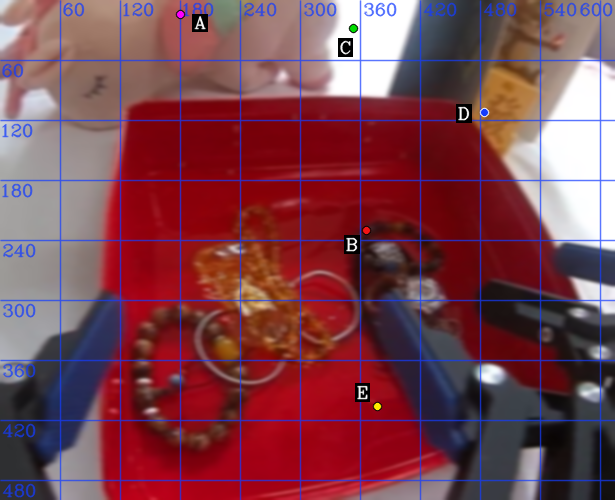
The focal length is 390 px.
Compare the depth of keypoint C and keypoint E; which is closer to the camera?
keypoint E
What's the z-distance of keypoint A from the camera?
220 mm
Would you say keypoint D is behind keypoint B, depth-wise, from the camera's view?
yes
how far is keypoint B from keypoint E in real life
119 mm
